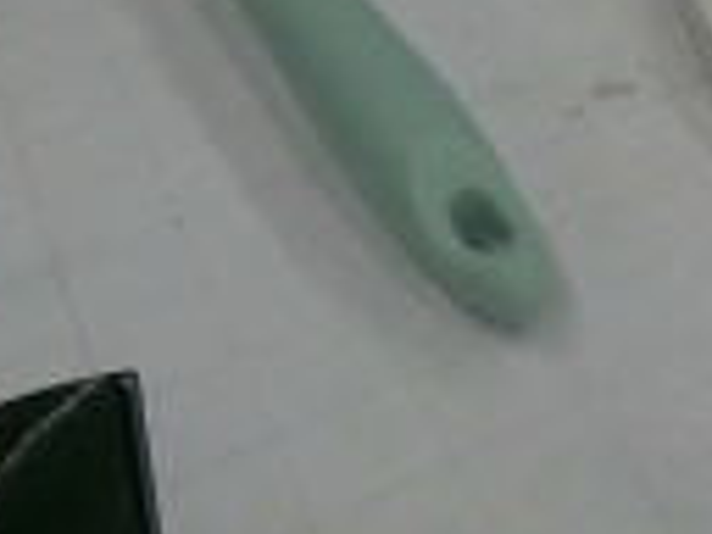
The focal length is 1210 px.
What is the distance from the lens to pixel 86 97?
0.908ft

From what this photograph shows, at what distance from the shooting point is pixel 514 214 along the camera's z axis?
205 millimetres

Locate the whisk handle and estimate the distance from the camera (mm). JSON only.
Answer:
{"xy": [375, 91], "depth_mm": 222}

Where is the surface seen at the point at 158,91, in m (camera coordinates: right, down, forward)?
(-0.039, -0.036, 0.273)

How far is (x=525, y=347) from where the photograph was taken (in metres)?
0.20

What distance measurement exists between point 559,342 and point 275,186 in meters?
0.07

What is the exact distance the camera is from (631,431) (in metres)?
0.19

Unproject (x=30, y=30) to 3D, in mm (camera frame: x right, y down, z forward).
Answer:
(-71, -53, 299)

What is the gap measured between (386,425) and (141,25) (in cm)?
13.3

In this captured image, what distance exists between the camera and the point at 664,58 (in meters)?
0.25

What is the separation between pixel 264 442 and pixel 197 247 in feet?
0.16

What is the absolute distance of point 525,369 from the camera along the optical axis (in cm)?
19.9

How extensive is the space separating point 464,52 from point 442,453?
102 mm

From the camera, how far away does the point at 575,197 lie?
224mm

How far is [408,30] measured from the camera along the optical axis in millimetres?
271
